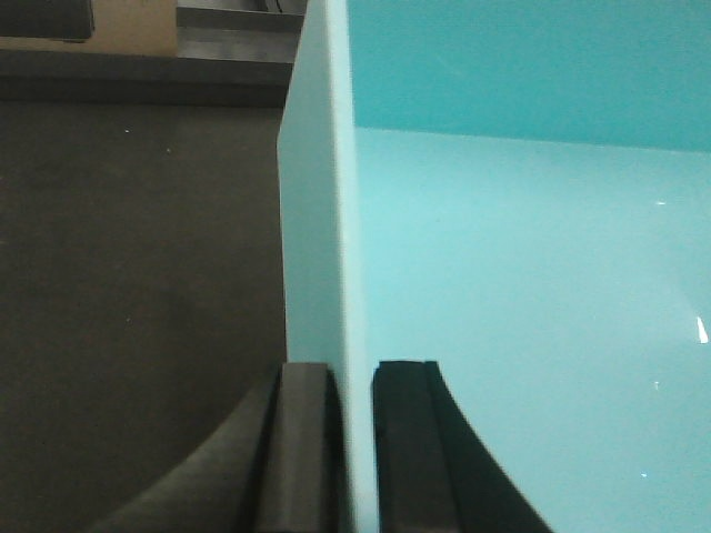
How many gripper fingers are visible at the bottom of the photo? Two
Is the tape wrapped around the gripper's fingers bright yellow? No, the fingers look dark grey or black.
Is pixel x=160, y=134 further away from the camera than the blue bin at x=533, y=334? True or false? true
From the camera's point of view, is pixel x=417, y=402 or pixel x=481, y=406 farther away? Pixel x=481, y=406 sits farther back.
please estimate depth for pixel x=636, y=67
(Unit: cm) Round it. Pixel x=636, y=67 sits about 23 cm away.
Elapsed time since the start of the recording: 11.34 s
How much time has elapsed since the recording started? 11.34 s
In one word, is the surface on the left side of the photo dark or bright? Dark
Distance of pixel x=33, y=258 from the lens in cm? Round it. Looks like 61 cm.
